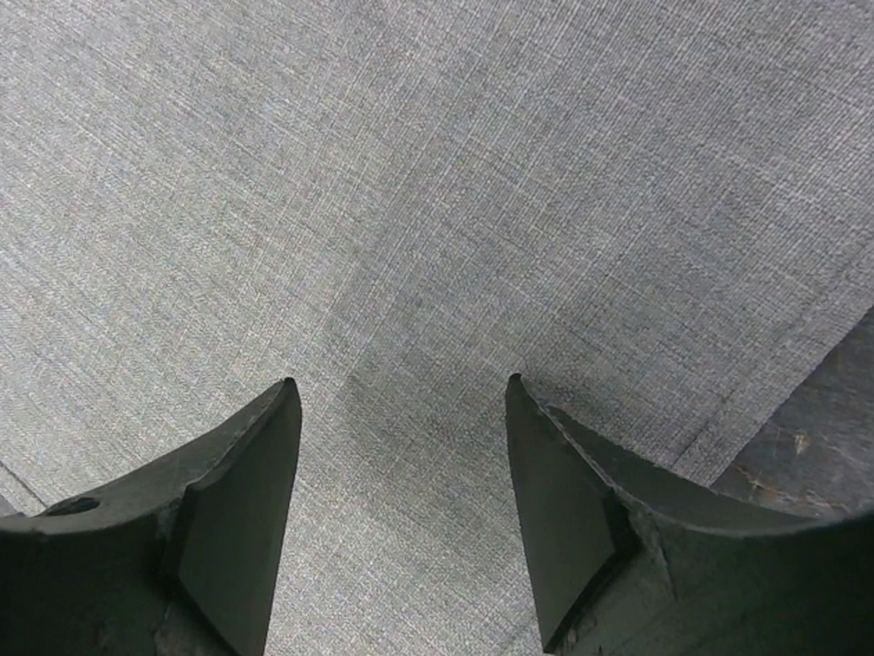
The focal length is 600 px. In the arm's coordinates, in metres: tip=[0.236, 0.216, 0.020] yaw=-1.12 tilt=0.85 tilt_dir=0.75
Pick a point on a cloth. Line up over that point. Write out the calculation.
Cloth: pixel (184, 194)
Spot straight below the gripper: (418, 383)
Offset right in the picture ≈ -0.073 m
Offset up in the picture ≈ 0.053 m
Picture right, in the arm's axes = (cos(yaw), sin(yaw)) = (cos(-1.12), sin(-1.12)) = (0.436, -0.900)
Picture up, in the arm's axes = (-sin(yaw), cos(yaw)) = (0.900, 0.436)
Move = offset right * picture right + offset up * picture up = -0.073 * (0.436, -0.900) + 0.053 * (0.900, 0.436) = (0.016, 0.089) m
New position = tip + move = (0.236, 0.216) + (0.016, 0.089) = (0.252, 0.305) m
Length of the move = sqrt(0.016^2 + 0.089^2) = 0.090 m
Already lined up (within 0.02 m)? 0.090 >= 0.02, so no
